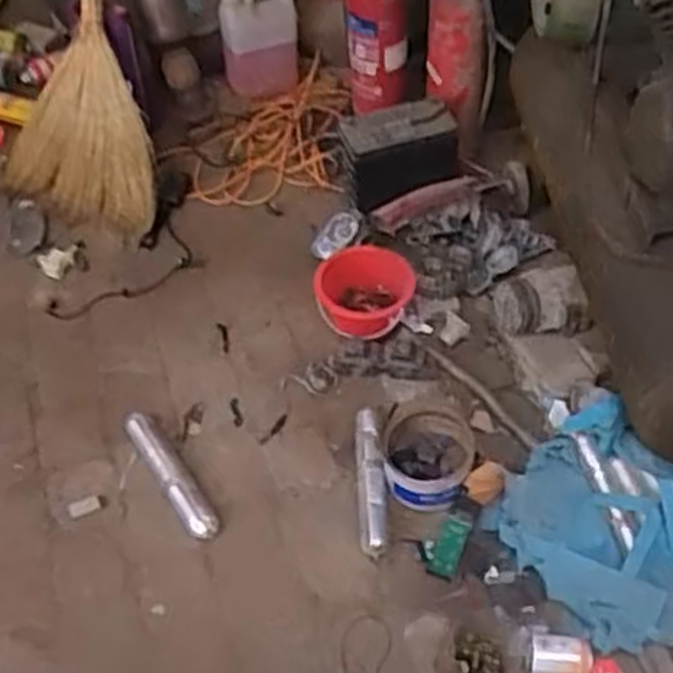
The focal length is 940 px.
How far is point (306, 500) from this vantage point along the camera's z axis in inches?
60.54

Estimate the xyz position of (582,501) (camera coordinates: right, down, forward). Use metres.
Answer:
(0.388, 0.260, 1.451)

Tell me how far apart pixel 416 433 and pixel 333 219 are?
47.6cm

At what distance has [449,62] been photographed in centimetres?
183.0

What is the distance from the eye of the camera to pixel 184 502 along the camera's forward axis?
150.6cm

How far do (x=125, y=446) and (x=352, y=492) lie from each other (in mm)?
391

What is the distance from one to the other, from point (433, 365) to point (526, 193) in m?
0.419

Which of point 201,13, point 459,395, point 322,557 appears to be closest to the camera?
point 322,557

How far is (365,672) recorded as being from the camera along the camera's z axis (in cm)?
136.8

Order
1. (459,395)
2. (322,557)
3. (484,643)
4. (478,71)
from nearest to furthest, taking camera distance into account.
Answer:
(484,643)
(322,557)
(459,395)
(478,71)

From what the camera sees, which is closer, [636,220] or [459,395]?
[636,220]

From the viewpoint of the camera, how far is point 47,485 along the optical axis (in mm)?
1567

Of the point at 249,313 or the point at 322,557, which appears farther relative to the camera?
the point at 249,313

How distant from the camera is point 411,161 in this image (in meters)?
1.779

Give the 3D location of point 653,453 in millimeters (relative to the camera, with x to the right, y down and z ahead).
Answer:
(493, 182, 1423)

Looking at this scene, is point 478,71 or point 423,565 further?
point 478,71

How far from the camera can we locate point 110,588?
146.4 centimetres

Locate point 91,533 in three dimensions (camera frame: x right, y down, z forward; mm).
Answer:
(-387, 313, 1522)

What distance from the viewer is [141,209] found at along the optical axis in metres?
1.914

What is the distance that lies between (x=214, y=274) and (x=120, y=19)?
526 mm

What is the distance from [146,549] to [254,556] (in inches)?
6.66

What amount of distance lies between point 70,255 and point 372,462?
743mm

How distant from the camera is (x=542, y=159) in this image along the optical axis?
1709 millimetres
